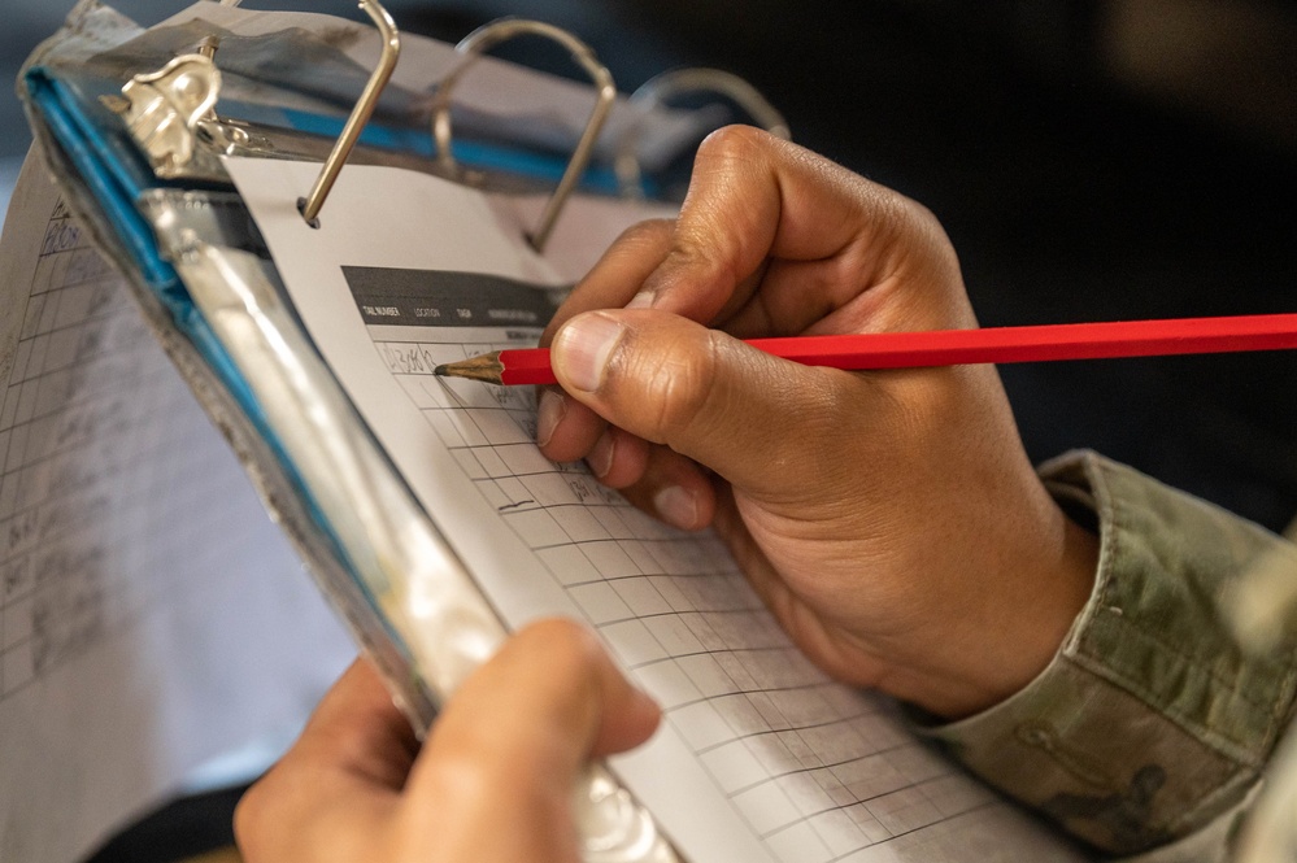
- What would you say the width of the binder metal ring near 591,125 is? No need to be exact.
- 4 centimeters
